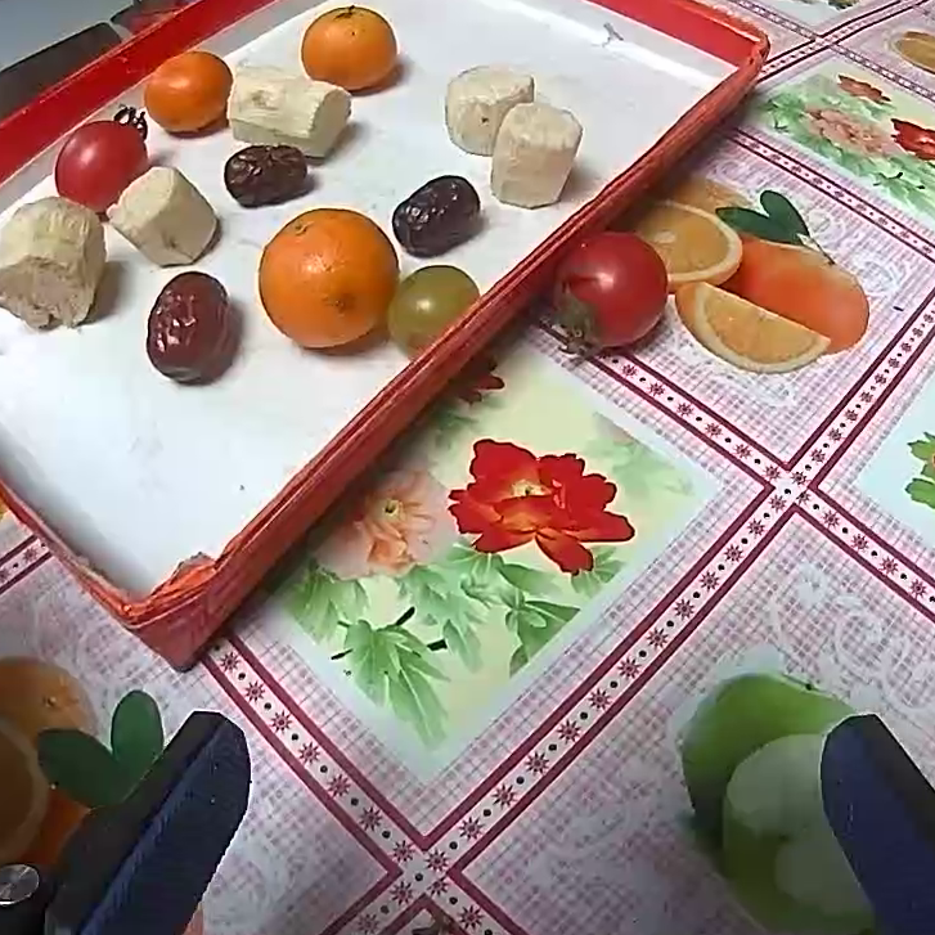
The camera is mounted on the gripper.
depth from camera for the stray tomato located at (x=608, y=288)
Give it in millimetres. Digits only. 191
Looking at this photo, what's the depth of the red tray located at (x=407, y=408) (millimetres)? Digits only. 173
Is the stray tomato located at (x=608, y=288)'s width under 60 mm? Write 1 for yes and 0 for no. 1
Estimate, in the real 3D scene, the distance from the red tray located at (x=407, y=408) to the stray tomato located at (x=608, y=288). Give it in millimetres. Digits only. 60
